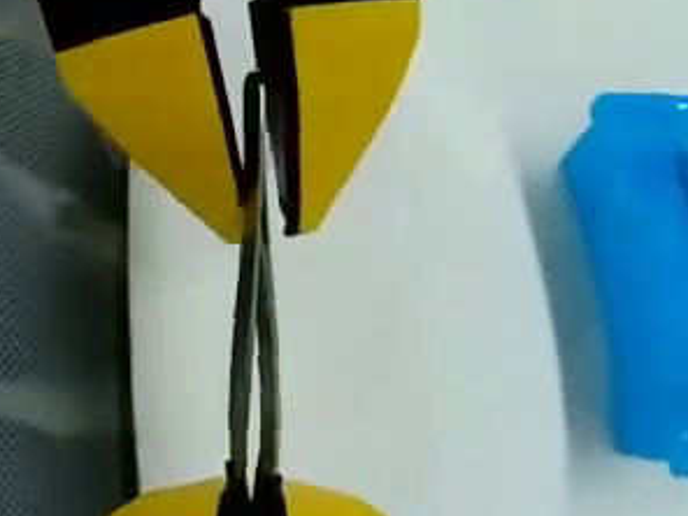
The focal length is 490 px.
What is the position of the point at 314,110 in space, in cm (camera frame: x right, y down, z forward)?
(-0.4, -2.2, 7.1)

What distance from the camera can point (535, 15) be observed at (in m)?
0.272

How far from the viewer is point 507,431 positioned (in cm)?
20.2

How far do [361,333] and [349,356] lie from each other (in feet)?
0.036

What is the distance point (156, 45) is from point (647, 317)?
205 mm

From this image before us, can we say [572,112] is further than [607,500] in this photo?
Yes

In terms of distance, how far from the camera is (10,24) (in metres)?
0.181

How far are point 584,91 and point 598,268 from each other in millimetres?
111

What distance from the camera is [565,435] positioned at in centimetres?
20.4

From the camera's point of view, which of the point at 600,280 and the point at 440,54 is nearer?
the point at 600,280

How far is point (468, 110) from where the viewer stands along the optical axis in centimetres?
24.5

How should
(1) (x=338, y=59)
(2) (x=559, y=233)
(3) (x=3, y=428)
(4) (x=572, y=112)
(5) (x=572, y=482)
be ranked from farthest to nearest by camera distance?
(4) (x=572, y=112), (2) (x=559, y=233), (5) (x=572, y=482), (3) (x=3, y=428), (1) (x=338, y=59)

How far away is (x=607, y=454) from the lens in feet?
0.664

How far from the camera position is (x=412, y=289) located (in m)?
0.216

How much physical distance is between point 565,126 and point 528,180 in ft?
0.152

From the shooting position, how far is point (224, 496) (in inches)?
3.55

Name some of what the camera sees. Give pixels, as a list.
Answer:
- tweezers (247,324)

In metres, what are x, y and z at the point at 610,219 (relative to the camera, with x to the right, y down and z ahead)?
(0.123, -0.016, 0.202)
